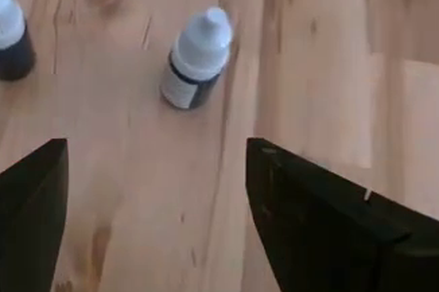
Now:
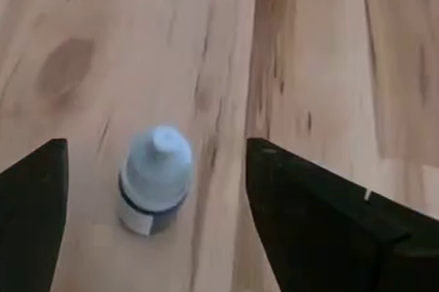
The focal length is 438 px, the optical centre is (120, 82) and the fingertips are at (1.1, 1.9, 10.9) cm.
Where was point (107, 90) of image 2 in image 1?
[146, 0]
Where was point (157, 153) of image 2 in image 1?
[208, 24]
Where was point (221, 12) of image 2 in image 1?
out of view
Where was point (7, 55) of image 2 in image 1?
out of view
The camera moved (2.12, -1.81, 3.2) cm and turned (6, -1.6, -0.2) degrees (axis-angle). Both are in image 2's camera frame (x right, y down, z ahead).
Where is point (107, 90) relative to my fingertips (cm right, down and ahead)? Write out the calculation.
In image 1: (146, 0)
Lens distortion: small
Without the rotation = (146, 0) rotated by (-6, 1.6, 0.2) degrees = (158, 47)
Shift in x = 158 - 107 = 51 px
Pixels from centre = 158 - 120 = 38 px
Depth = (focal length * move right - pixels from centre * move ahead) / shift = (438 * 2.12 - 38 * 3.2) / 51 = (928.56 - 121.6) / 51 = 806.96 / 51 = 15.8 cm
Right of the camera = (x - centre x) * depth / focal length = (107 - 120) * 15.8 / 438 = -0.5 cm
Down from the camera = (y - centre y) * depth / focal length = (90 - 82) * 15.8 / 438 = 0.3 cm
Offset = (right, down, depth) - fingertips = (-0.5, 0.3, 15.8) - (1.1, 1.9, 10.9) = (-1.6, -1.6, 4.9) cm
Between the fingers? no
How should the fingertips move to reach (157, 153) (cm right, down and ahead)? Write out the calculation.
In image 1: (208, 24)
Lens distortion: small
Without the rotation = (208, 24) rotated by (-6, 1.6, 0.2) degrees = (220, 70)
Shift in y = 70 - 153 = -83 px
Pixels from centre = 70 - 82 = -12 px
Depth = (focal length * move down - pixels from centre * move ahead) / shift = (438 * (-1.81) - (-12) * 3.2) / (-83) = (-792.78 - (-38.4)) / (-83) = -754.38 / (-83) = 9.1 cm
Right of the camera = (x - centre x) * depth / focal length = (157 - 120) * 9.1 / 438 = 0.8 cm
Down from the camera = (y - centre y) * depth / focal length = (153 - 82) * 9.1 / 438 = 1.5 cm
Offset = (right, down, depth) - fingertips = (0.8, 1.5, 9.1) - (1.1, 1.9, 10.9) = (-0.3, -0.4, -1.8) cm
Between the fingers? yes
